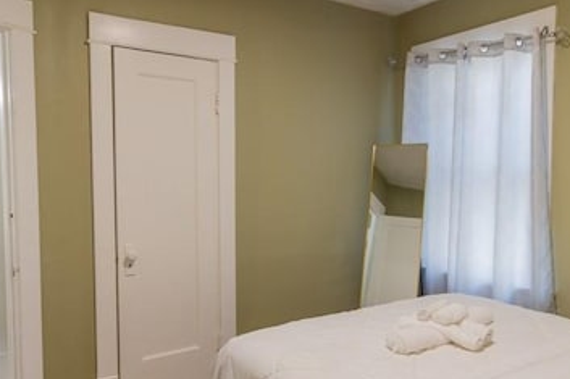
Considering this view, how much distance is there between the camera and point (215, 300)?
10.1 ft

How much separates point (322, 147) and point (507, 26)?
1.35 m

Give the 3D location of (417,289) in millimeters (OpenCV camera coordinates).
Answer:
(867, 660, 3255)

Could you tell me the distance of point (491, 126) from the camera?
3.10 m

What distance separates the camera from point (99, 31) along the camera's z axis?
2.66 metres

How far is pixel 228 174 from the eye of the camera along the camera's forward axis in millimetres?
3093

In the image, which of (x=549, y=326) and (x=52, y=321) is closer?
(x=549, y=326)

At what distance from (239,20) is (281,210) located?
4.04ft

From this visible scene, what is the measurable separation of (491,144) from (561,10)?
80 cm

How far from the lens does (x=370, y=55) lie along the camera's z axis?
374cm

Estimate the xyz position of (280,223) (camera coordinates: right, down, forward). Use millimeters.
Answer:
(-33, 232, 3348)

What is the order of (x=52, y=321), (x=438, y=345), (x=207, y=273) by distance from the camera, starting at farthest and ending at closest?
1. (x=207, y=273)
2. (x=52, y=321)
3. (x=438, y=345)

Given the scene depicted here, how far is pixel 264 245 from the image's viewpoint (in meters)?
3.29

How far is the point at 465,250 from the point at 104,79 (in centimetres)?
236

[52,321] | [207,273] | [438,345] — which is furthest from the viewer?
[207,273]

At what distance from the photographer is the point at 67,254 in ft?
8.55

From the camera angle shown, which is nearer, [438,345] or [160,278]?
[438,345]

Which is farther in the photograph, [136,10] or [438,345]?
[136,10]

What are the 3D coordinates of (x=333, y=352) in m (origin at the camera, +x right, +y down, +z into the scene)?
(0.18, 0.61, 1.84)

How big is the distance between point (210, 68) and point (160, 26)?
0.36 metres

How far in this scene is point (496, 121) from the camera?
3070 millimetres

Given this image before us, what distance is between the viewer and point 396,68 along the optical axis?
3.85 metres

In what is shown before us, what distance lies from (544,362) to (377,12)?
277cm
